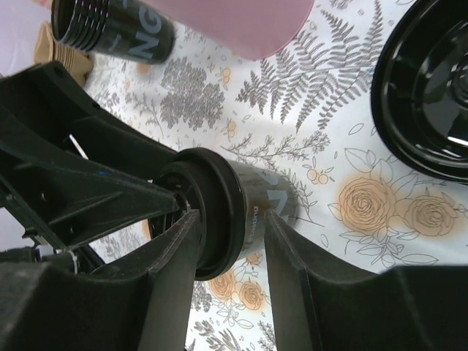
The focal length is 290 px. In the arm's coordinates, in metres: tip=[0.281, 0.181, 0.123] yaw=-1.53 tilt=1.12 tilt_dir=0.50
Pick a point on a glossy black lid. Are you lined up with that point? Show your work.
Glossy black lid: at (420, 85)
Where the gripper would land, going straight down: (325, 209)
Gap right in the picture ≈ 0.079 m
Gap up in the picture ≈ 0.062 m
Picture right, in the arm's axes = (cos(yaw), sin(yaw)) = (cos(-1.53), sin(-1.53)) = (0.041, -0.999)
Picture up, in the arm's axes = (-sin(yaw), cos(yaw)) = (0.999, 0.041)
Move = gap right × picture right + gap up × picture up = 0.079 × (0.041, -0.999) + 0.062 × (0.999, 0.041) = (0.065, -0.076) m
Goal = tip + move = (0.281, 0.181) + (0.065, -0.076) = (0.346, 0.105) m
Length of the move = √(0.065² + (-0.076)²) = 0.100 m
Lined up (within 0.02 m)? 0.100 ≥ 0.02, so no
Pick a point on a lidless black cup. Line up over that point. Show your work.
Lidless black cup: at (126, 29)
Where the gripper would land, going straight down: (325, 209)
Gap right in the picture ≈ -0.193 m
Gap up in the picture ≈ 0.196 m
Picture right, in the arm's axes = (cos(yaw), sin(yaw)) = (cos(-1.53), sin(-1.53)) = (0.041, -0.999)
Picture up, in the arm's axes = (-sin(yaw), cos(yaw)) = (0.999, 0.041)
Move = gap right × picture right + gap up × picture up = -0.193 × (0.041, -0.999) + 0.196 × (0.999, 0.041) = (0.188, 0.201) m
Goal = tip + move = (0.281, 0.181) + (0.188, 0.201) = (0.469, 0.382) m
Length of the move = √(0.188² + 0.201²) = 0.275 m
Lined up before moving (within 0.02 m)? 0.275 ≥ 0.02, so no
